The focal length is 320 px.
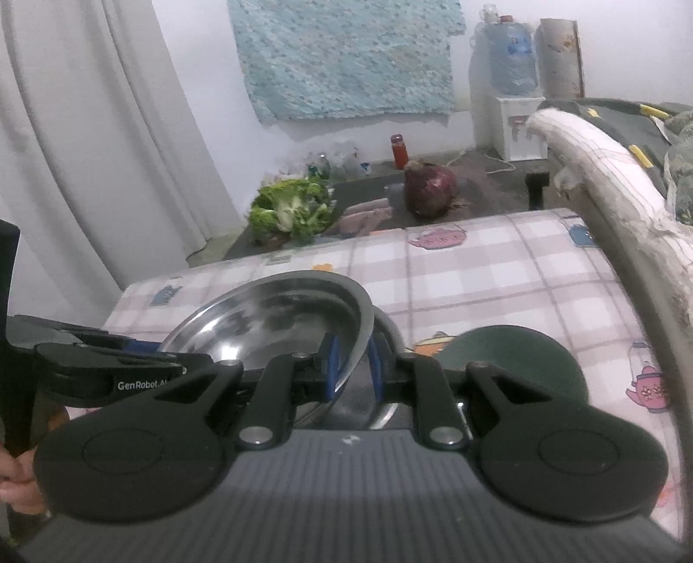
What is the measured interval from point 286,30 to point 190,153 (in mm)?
918

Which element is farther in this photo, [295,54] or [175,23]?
[295,54]

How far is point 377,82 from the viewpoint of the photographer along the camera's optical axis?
5.451 feet

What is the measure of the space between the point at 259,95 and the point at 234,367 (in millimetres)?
2130

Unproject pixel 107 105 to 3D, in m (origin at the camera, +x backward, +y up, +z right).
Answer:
(-1.085, 0.759, -1.171)

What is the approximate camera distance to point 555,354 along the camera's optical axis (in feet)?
0.58

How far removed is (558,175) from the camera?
449 millimetres

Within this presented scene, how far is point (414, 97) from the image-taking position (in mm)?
1678

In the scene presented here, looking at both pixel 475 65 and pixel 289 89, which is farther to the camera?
pixel 289 89

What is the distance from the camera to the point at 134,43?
1079mm

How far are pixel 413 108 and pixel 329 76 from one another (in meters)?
0.53

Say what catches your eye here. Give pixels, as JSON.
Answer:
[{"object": "green bowl", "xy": [511, 364]}]

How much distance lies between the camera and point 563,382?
162 millimetres

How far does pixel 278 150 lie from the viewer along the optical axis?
2.02 metres

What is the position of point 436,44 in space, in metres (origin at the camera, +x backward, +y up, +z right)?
(-1.454, 1.216, 0.474)

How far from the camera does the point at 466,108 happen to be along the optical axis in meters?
1.68

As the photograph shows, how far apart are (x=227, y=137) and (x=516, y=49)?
162.3cm

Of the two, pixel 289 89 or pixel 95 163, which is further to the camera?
pixel 289 89
